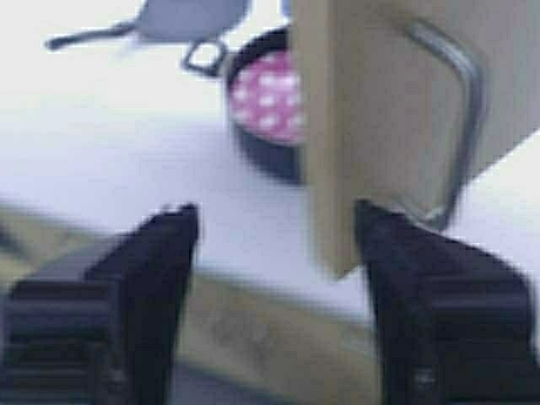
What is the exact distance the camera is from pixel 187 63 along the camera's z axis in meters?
0.725

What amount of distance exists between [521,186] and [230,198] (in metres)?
0.366

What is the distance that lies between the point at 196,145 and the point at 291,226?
0.618 feet

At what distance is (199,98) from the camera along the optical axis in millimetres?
804

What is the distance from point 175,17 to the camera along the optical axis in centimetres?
90.6

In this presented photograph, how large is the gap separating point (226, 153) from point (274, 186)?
8.6cm

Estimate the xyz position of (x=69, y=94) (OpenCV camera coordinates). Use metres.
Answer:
(-0.341, -0.140, 0.824)

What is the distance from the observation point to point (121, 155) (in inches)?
29.51

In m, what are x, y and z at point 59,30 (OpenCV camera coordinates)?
(-0.395, -0.264, 0.915)

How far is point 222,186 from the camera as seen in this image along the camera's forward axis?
0.711 meters

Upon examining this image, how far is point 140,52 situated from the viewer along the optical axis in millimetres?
869

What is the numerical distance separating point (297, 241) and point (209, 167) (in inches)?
6.50

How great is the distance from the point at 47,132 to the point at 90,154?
0.086 meters

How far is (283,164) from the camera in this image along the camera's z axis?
0.680 m

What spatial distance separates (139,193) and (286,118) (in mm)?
216

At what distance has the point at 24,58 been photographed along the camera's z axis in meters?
0.881

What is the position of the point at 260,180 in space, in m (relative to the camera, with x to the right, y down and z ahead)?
(-0.044, -0.008, 0.711)

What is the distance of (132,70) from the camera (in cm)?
84.8
